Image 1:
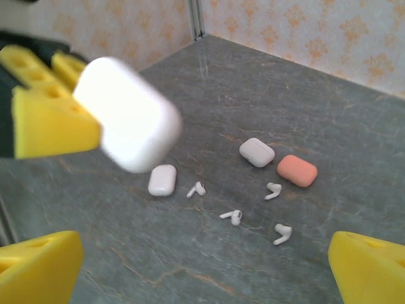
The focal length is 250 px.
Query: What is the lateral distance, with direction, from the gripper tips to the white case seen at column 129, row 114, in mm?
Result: 37 to the left
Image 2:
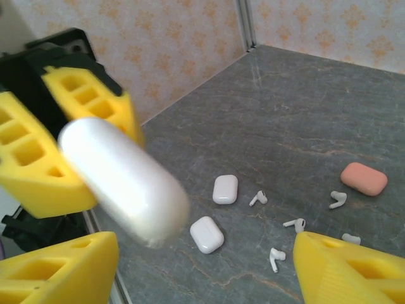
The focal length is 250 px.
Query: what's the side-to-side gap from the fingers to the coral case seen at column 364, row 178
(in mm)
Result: 248 to the right
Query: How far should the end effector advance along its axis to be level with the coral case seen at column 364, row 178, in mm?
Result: 256
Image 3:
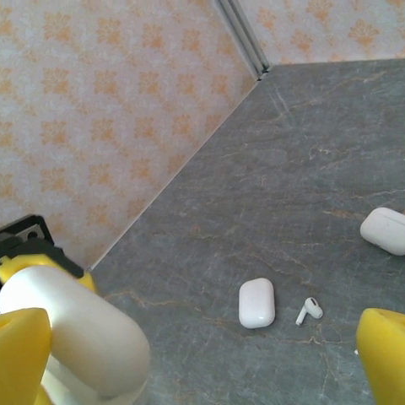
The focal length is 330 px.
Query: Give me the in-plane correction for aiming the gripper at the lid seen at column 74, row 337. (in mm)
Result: 38 to the left, 5 down
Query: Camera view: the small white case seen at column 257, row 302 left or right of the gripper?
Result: right
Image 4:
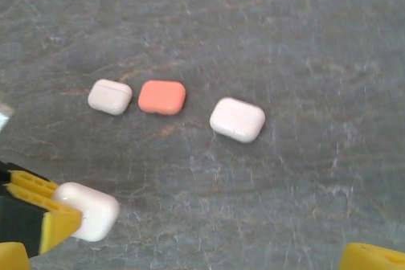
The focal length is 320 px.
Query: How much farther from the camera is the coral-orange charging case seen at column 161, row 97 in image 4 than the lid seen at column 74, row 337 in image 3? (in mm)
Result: 300
